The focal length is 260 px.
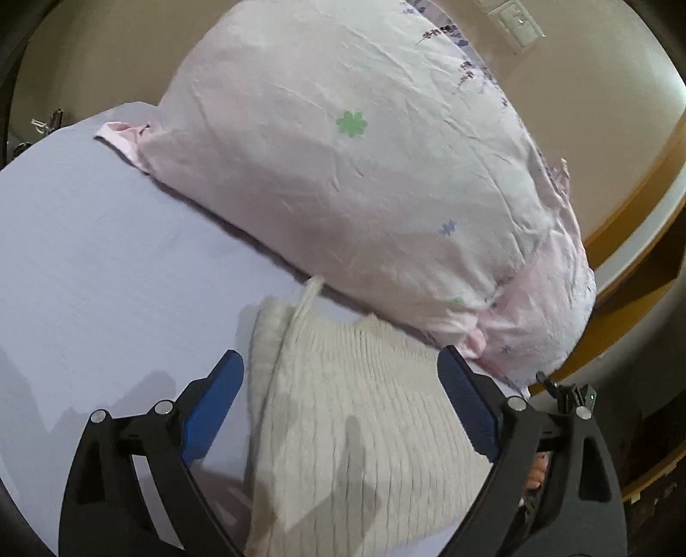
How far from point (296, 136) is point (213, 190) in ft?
0.308

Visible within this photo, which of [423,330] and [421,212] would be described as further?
[423,330]

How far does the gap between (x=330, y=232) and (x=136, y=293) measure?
0.574ft

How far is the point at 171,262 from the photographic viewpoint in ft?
0.568

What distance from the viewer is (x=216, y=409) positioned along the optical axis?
8.2cm

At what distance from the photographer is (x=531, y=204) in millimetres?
278

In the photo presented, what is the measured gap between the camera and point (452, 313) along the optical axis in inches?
13.74

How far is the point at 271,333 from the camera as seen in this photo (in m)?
0.200

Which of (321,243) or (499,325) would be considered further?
(499,325)

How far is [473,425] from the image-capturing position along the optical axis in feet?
0.244

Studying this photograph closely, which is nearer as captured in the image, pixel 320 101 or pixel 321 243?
pixel 320 101

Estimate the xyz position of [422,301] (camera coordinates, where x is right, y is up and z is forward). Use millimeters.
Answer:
(98, -29, 319)

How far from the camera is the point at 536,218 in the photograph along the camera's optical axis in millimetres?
293

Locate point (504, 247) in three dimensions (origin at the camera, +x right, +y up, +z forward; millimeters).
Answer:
(208, 40, 295)

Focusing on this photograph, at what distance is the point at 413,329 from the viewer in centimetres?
37.1

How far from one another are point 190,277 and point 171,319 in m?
0.041

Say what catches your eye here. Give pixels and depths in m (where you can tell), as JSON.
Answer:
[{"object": "lavender bed sheet", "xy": [107, 279]}, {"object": "pink pillow", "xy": [365, 150], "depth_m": 0.202}, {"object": "cream knit garment", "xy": [365, 428]}]

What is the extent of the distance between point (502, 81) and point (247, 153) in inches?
17.55
